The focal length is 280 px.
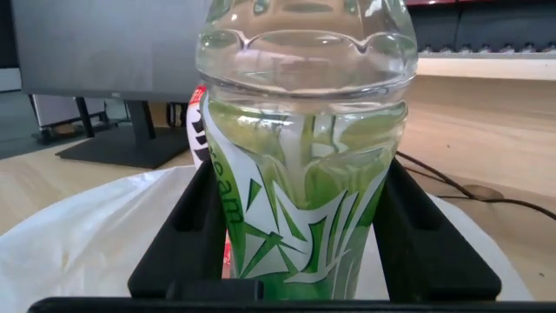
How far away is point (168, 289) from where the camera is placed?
63mm

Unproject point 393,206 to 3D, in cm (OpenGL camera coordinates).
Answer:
(3.6, -1.5, -8.8)

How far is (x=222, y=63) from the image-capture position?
0.247ft

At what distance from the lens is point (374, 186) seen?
85 millimetres

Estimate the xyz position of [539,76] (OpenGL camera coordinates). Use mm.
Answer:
(242, 74, -261)

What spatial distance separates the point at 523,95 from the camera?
0.353 m

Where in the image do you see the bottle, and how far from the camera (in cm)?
(303, 200), 7.7 cm

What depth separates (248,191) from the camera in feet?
0.264

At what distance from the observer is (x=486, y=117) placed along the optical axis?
384mm

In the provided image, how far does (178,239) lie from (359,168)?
0.053 meters

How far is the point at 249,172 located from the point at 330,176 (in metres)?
0.022

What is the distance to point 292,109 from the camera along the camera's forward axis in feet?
0.231

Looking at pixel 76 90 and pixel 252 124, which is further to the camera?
pixel 76 90

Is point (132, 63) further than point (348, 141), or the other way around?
point (132, 63)

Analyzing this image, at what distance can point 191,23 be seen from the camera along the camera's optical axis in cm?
46.9

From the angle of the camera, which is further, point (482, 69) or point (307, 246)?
point (482, 69)

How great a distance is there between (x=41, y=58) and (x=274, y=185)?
686mm
